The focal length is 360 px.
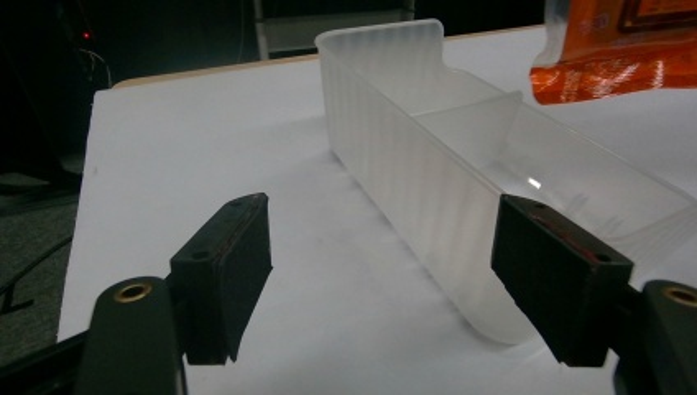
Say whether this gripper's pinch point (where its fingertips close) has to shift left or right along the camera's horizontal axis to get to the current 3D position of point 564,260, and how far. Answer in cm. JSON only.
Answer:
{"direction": "right", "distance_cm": 3.6}

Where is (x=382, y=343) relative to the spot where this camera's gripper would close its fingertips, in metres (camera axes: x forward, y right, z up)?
(0.072, 0.008, -0.068)

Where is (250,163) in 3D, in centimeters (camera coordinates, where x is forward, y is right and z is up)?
(30.2, -8.3, 2.9)

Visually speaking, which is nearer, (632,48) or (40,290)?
(632,48)

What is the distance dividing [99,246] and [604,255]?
0.875ft

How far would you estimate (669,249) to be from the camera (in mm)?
188

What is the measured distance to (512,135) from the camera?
11.54 inches

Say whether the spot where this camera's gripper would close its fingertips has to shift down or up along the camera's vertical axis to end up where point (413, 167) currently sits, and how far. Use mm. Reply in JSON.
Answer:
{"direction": "up", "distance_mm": 24}

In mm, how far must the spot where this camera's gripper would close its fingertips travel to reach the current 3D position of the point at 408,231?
112

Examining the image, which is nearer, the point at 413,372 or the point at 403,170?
the point at 413,372

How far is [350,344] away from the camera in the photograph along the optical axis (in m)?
0.185

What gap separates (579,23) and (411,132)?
5.40 inches

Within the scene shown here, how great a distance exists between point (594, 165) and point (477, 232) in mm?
146

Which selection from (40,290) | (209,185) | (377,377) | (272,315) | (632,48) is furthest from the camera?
(40,290)

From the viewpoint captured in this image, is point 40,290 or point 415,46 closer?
point 415,46

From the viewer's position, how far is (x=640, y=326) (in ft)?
0.207

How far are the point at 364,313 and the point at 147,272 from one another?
0.134 m

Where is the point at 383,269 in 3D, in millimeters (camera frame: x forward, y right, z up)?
(222, 22, -44)

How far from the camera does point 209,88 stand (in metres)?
0.411

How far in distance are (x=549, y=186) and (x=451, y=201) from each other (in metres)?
0.150

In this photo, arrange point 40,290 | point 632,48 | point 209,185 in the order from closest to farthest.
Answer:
point 632,48, point 209,185, point 40,290

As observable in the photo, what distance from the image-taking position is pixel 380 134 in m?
0.210

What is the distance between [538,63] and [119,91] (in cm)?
42.1

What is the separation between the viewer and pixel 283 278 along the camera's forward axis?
0.215 m

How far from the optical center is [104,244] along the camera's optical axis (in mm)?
231

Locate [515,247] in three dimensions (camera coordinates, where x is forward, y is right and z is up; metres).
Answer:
(0.094, 0.044, -0.013)

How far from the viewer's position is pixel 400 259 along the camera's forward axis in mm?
228
